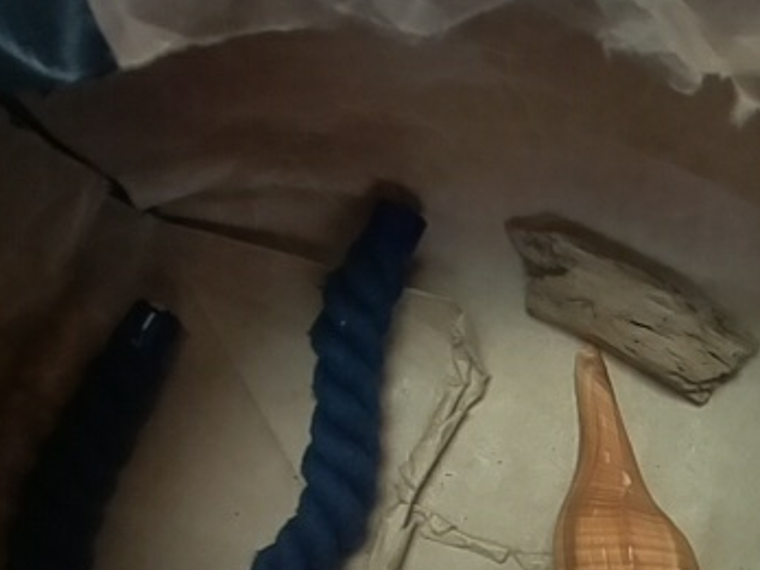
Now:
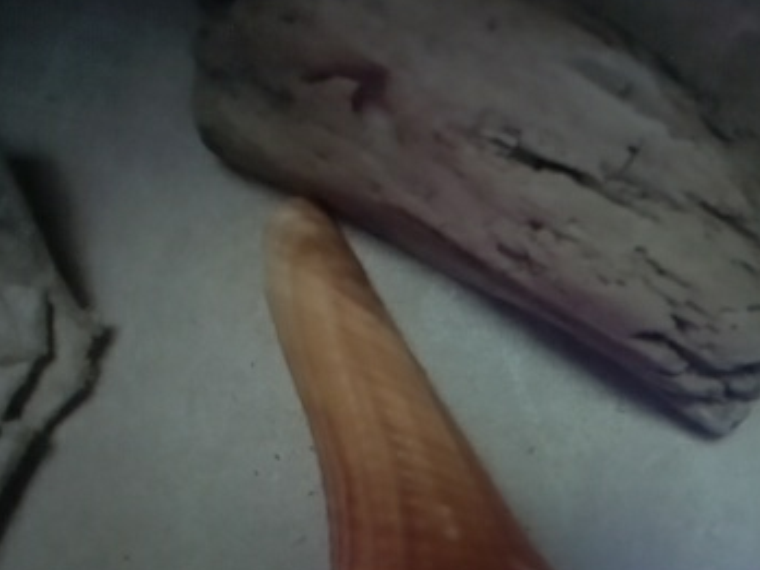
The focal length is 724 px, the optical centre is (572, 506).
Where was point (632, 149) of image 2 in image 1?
[664, 319]
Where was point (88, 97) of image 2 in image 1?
[479, 295]
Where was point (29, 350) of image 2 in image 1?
[464, 381]
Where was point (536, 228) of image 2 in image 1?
[636, 342]
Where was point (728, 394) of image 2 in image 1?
[701, 389]
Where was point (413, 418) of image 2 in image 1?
[591, 405]
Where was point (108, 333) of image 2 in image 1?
[489, 377]
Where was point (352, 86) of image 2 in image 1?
[582, 303]
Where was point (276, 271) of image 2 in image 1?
[545, 357]
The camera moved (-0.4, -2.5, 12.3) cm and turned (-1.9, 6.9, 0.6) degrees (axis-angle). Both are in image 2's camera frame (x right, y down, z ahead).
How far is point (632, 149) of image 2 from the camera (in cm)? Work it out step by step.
Same point in image 1: (664, 319)
Lens distortion: small
Corrected for the turn = (664, 319) rotated by (1.9, -6.9, -0.6) degrees = (575, 294)
Shift in y = 294 - 149 = 145 px
Pixels from centre = 294 - 506 = -212 px
Depth = (focal length × move down - pixels from centre × move ahead) / shift = (724 × (-2.5) - (-212) × 12.3) / 145 = (-1810 - (-2607.6)) / 145 = 797.6 / 145 = 5.5 cm
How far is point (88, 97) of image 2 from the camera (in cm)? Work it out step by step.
Same point in image 1: (479, 295)
Lens distortion: too large to triangulate
Depth by eye ≈ 6.0 cm
